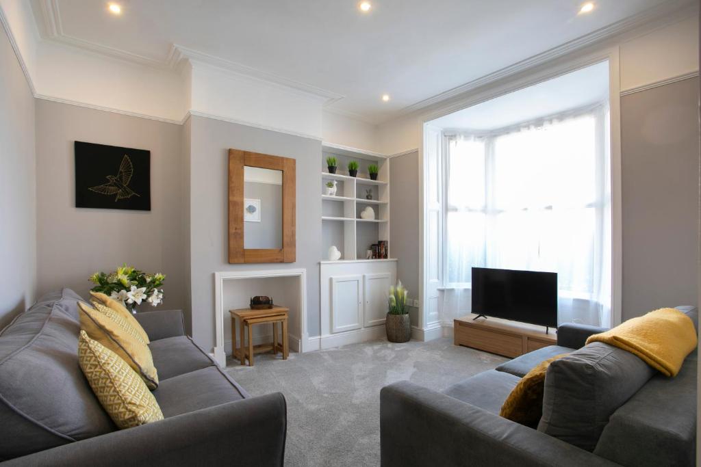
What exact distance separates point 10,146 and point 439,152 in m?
4.11

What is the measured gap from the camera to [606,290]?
137 inches

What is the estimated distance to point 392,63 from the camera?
3404 millimetres

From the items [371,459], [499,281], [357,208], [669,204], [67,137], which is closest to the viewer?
[371,459]

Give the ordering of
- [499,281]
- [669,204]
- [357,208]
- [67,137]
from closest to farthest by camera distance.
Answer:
1. [669,204]
2. [67,137]
3. [499,281]
4. [357,208]

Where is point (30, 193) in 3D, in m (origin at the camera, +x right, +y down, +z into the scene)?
(-2.44, -0.31, 2.69)

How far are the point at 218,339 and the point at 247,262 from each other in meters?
0.77

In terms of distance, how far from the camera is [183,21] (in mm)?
2734

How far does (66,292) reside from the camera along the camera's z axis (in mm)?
2410

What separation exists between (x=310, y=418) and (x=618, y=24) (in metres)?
3.73

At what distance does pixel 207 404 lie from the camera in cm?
158

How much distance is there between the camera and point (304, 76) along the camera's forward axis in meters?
3.66

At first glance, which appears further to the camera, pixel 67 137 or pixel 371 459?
pixel 67 137

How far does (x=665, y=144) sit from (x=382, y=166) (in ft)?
9.88

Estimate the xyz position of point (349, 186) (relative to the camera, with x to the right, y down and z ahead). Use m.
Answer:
(-0.01, -0.61, 4.57)

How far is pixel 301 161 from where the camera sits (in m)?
3.96

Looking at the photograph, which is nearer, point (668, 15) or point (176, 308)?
point (668, 15)

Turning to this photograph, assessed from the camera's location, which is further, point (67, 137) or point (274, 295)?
point (274, 295)

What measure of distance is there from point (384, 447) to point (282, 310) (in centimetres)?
230

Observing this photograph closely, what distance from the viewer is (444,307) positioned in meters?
4.61

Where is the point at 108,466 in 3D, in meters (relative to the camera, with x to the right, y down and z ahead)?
(-0.66, 0.63, 0.96)

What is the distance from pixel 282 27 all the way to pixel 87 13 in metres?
1.44

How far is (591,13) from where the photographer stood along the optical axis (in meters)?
2.61
